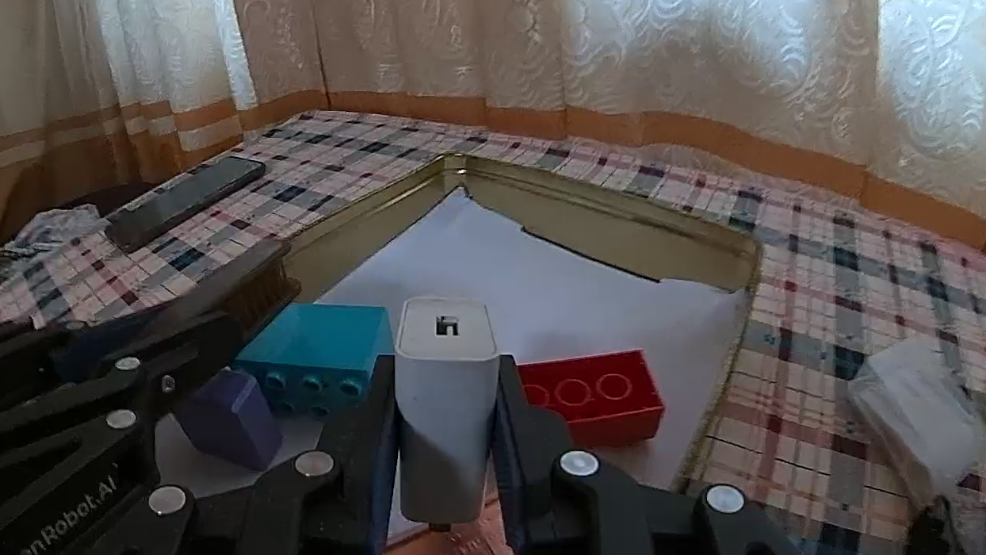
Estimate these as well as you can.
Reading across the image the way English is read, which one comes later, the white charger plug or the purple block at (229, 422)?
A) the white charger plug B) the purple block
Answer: A
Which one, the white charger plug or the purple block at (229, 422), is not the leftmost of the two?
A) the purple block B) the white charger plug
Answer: B
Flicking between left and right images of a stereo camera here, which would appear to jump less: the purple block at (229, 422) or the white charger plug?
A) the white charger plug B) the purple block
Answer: B
